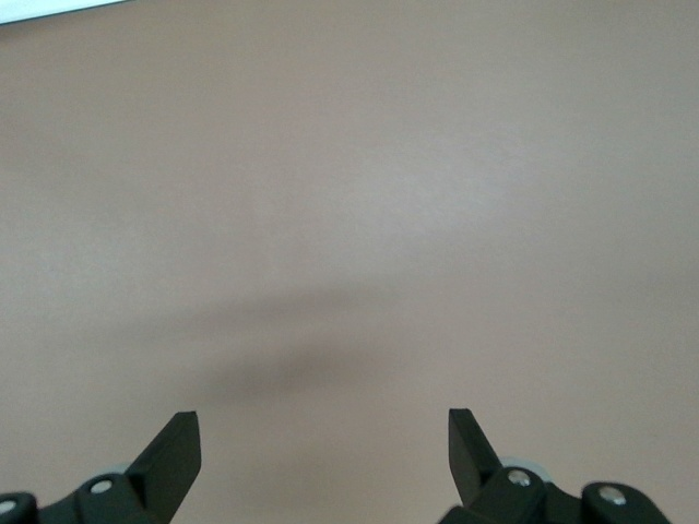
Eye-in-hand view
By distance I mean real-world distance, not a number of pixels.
The distance from point (614, 307) to point (55, 227) is 70.7 centimetres.
Seen from the camera, point (55, 227) lies at a depth of 54.0 centimetres.
From where the picture was taken, point (37, 189) is about 53.9 centimetres away.
The picture puts point (72, 169) at a depth of 53.5 centimetres.
Relative to the camera, point (228, 407) sits at a depth of 54.0 centimetres.
The z-distance from the camera to point (218, 259) is 53.0 centimetres.
Going straight from point (34, 486) to point (37, 189) covers 39.4 centimetres.
From the viewpoint of this photo, point (34, 486) is 55.9 centimetres away.
